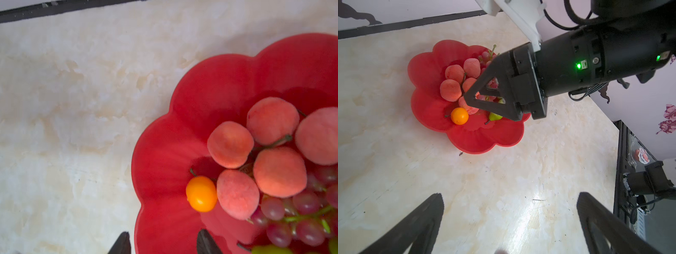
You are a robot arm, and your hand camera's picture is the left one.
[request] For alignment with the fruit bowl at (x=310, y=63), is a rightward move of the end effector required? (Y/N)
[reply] Y
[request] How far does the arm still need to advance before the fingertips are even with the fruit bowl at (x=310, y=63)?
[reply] 94 mm
